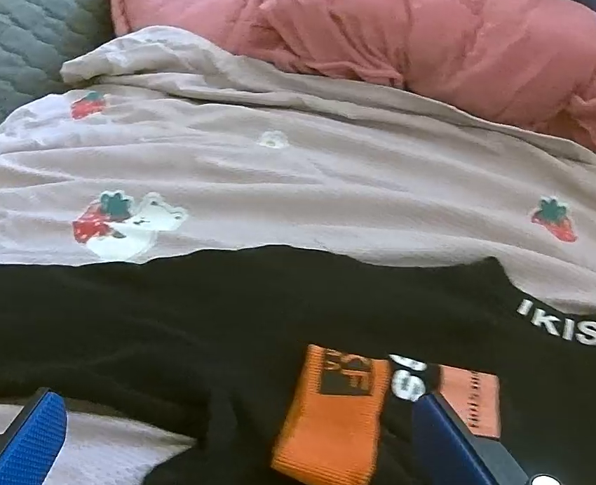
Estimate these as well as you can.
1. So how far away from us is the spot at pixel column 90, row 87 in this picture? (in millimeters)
567
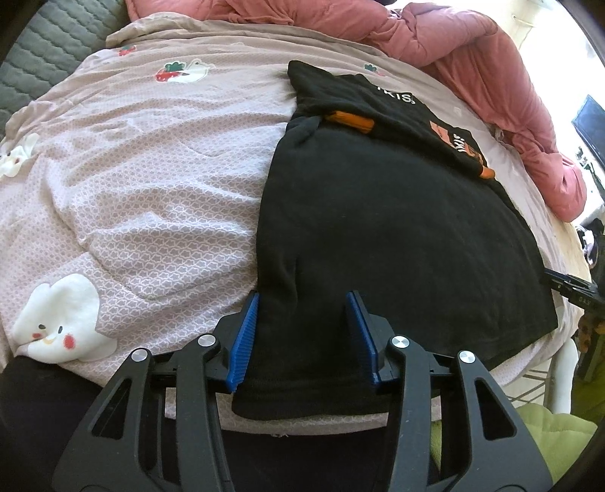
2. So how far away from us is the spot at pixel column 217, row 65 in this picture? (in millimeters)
276
